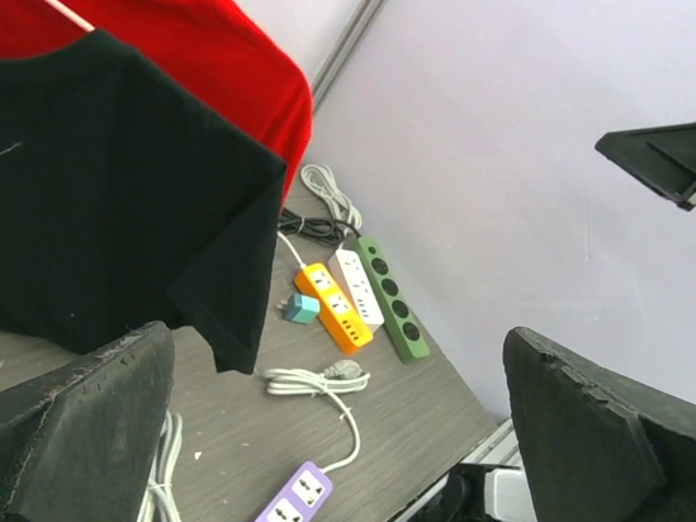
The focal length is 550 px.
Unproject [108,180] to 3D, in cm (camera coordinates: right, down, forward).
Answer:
(-17.4, -5.8, 39.6)

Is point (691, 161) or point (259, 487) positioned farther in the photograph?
point (259, 487)

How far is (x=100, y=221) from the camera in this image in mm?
424

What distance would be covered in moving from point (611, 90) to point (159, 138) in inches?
26.73

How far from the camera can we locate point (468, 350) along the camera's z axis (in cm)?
101.2

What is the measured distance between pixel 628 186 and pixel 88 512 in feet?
2.797

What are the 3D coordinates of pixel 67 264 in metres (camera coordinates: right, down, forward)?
(-0.237, 0.003, 0.460)

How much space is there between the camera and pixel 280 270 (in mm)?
921

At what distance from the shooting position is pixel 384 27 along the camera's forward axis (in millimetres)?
1012

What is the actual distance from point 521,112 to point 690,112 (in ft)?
0.777

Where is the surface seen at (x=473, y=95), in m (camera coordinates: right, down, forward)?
(0.211, -0.279, 0.926)

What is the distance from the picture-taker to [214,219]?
0.418 meters

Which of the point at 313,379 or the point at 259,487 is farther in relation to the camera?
the point at 313,379

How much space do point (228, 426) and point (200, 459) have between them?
0.188 ft

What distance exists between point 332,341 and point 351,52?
1.853ft

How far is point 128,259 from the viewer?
0.465 metres

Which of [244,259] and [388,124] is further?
[388,124]

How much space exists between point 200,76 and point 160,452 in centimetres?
40.0

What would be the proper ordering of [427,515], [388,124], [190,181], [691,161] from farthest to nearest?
[388,124] → [427,515] → [691,161] → [190,181]

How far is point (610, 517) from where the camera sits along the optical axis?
8.7 cm

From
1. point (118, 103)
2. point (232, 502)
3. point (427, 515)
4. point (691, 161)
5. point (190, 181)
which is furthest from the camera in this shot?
point (427, 515)

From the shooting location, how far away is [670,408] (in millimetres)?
84

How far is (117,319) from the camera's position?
0.531 meters
